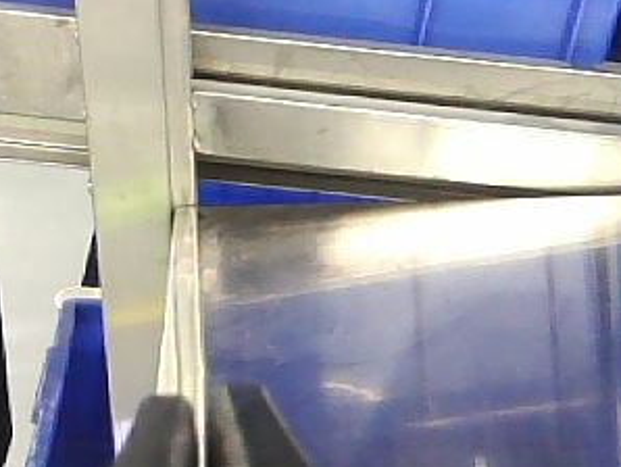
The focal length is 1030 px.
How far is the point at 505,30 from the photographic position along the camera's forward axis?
70.2 cm

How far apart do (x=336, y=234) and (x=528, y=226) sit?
0.111 metres

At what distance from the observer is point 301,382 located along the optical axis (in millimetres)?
457

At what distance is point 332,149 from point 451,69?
0.094 m

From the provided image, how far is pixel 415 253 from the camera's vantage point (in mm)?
583

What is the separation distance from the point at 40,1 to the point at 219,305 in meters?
0.270

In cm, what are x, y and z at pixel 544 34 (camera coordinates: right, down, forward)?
(15.4, -13.2, 70.5)

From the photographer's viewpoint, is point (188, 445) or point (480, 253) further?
point (480, 253)

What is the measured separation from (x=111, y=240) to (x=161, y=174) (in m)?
0.054

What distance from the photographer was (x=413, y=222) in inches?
24.37

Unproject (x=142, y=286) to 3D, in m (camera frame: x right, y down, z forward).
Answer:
(-0.107, 0.034, 0.652)

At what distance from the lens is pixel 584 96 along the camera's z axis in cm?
67.9

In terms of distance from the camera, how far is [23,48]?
63.5cm

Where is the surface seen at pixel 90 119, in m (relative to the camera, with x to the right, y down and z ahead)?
(-0.132, -0.068, 0.607)

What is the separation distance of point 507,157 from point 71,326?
0.495m

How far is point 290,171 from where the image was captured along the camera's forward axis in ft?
2.160

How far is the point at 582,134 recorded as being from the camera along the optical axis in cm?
65.9

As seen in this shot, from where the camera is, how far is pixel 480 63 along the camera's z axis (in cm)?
66.3

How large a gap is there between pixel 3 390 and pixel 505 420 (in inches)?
26.44
